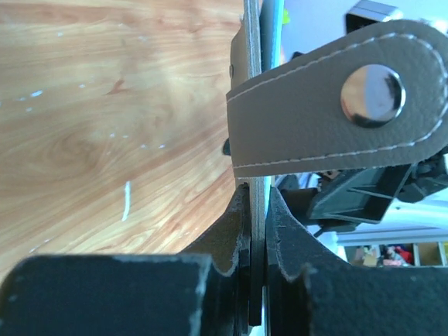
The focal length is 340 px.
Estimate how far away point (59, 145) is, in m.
0.238
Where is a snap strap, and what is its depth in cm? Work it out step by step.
Position in the image: (346, 111)
Edge pixels: (340, 39), (355, 168)
Span in pixels = √((355 − 340)² + (168 − 39)²) = 130 px
Real span ≈ 2.5 cm
Depth = focal length × real span / span in pixels = 340 × 2.5 / 130 = 6.5 cm
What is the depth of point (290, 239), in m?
0.087
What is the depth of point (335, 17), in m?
0.734
